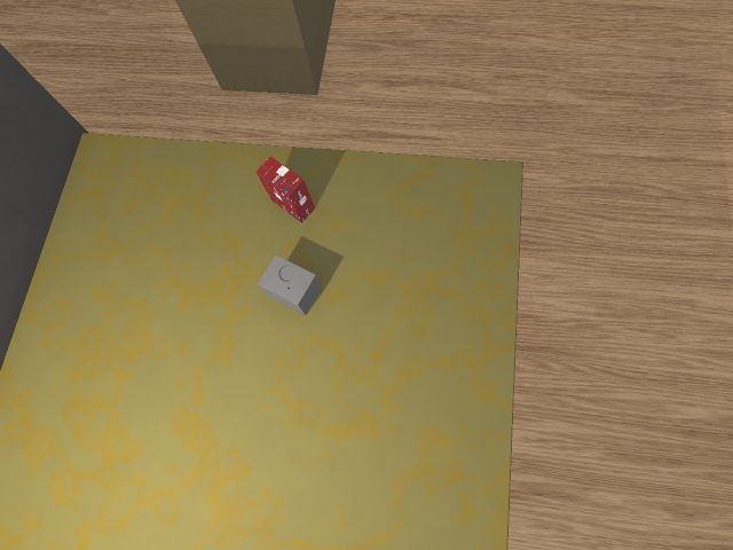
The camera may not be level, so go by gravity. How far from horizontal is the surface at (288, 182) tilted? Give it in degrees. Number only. 0
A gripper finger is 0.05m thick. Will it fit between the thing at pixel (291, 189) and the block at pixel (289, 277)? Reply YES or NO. YES
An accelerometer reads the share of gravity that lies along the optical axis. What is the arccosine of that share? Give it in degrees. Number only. 20
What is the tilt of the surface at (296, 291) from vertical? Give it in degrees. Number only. 90
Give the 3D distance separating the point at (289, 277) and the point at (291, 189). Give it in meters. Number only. 0.15
